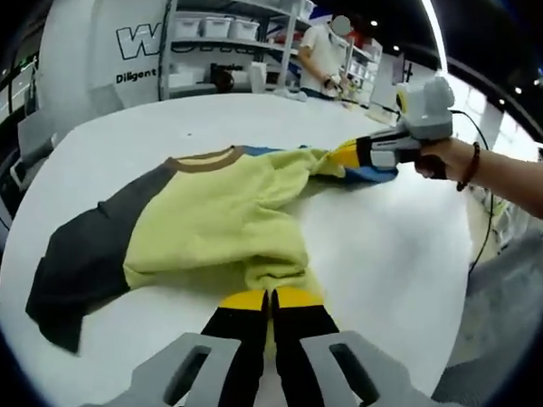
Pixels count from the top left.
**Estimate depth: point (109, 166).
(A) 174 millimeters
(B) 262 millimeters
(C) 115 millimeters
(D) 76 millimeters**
(B)

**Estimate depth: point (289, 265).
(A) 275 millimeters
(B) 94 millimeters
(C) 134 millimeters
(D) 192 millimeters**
(C)

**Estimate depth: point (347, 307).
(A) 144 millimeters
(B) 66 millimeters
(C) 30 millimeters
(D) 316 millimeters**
(A)

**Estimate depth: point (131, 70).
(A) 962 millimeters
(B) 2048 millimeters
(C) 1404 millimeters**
(C)

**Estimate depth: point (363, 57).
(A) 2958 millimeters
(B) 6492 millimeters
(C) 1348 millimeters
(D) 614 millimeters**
(A)

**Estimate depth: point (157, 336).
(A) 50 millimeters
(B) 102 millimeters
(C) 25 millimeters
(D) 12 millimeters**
(B)

